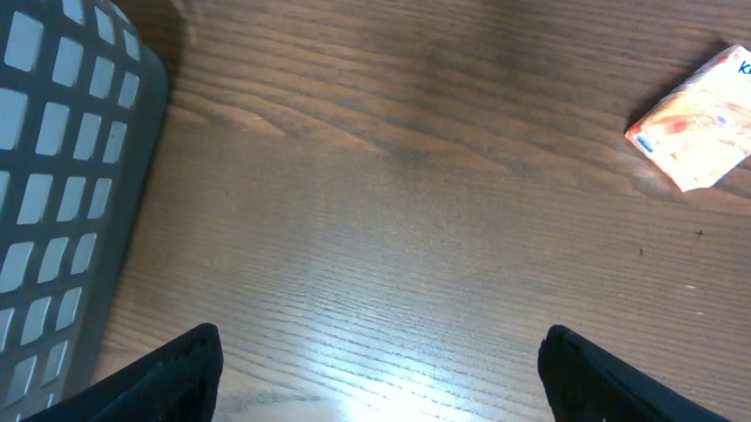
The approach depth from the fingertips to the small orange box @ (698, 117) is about 16 cm.
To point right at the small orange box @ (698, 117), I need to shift 19 cm to the right and 2 cm up.
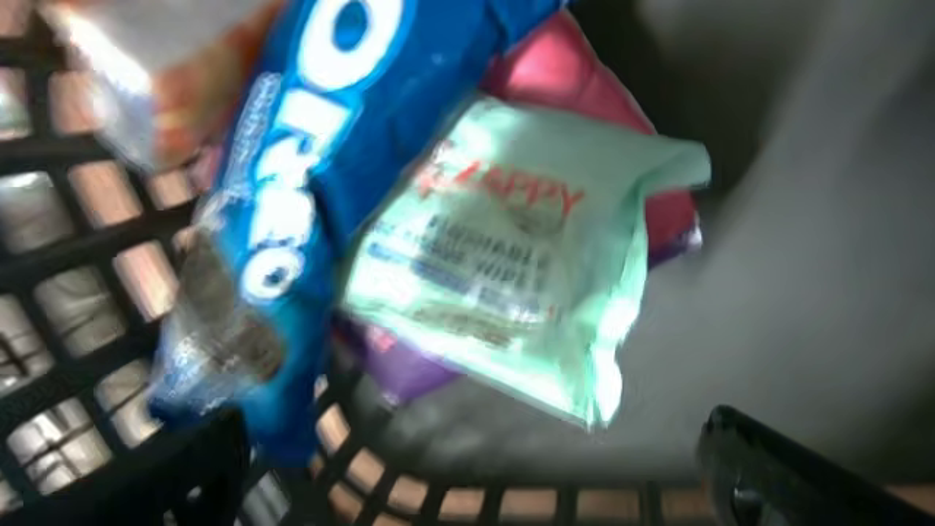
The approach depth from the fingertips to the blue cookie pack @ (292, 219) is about 3 cm.
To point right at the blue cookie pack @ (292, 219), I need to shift 4 cm to the left and 3 cm up.
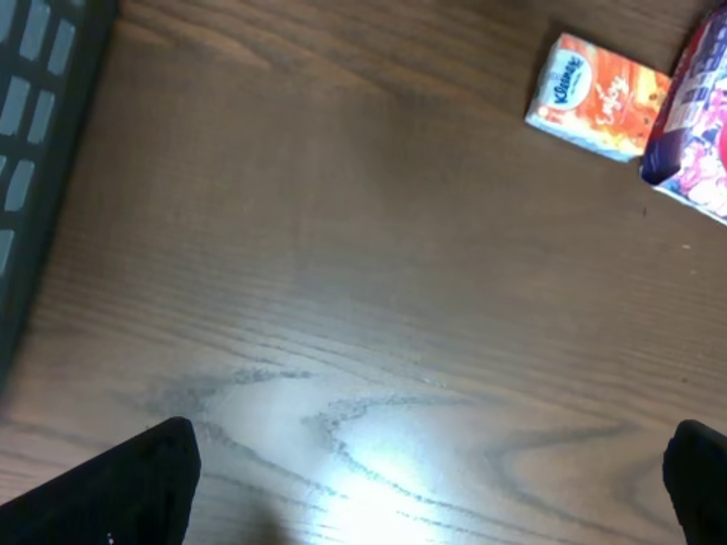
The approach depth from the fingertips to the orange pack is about 24 cm.
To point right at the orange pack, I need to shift 10 cm to the right and 4 cm up.
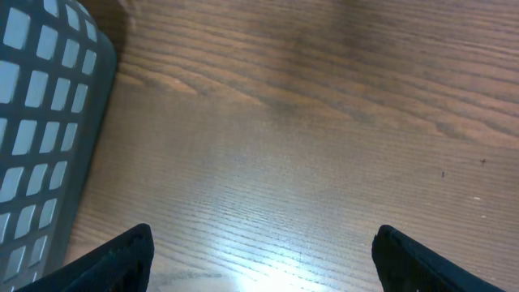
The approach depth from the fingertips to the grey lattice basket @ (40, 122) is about 12 cm.
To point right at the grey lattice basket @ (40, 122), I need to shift 17 cm to the left and 0 cm up.
